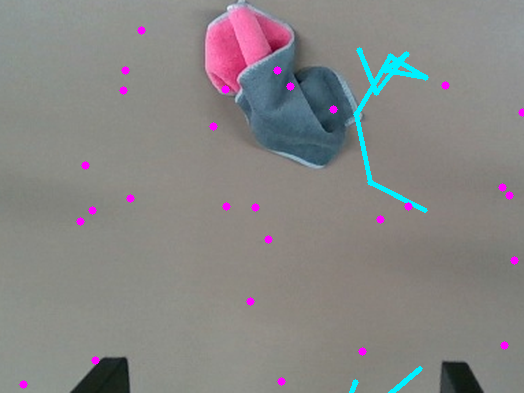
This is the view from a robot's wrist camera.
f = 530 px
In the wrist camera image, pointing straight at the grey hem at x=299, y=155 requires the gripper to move up.
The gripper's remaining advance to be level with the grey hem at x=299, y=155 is 421 mm.
